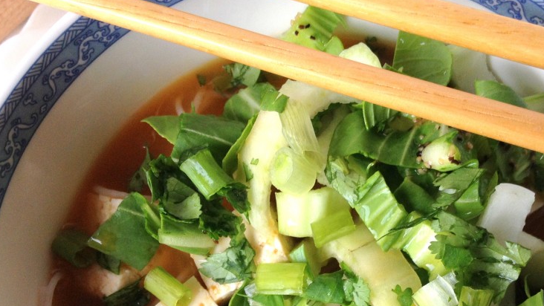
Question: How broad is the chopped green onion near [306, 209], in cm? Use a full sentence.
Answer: The chopped green onion near [306, 209] measures 1 cm across.

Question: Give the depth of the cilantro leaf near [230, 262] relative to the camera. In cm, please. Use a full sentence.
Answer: The cilantro leaf near [230, 262] appears at a camera distance of 22 cm.

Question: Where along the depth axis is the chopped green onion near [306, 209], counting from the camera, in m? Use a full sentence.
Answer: From the lens, the chopped green onion near [306, 209] is about 0.21 m away.

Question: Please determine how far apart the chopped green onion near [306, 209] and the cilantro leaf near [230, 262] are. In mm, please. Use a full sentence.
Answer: The actual distance between the chopped green onion near [306, 209] and the cilantro leaf near [230, 262] is close to 27 mm.

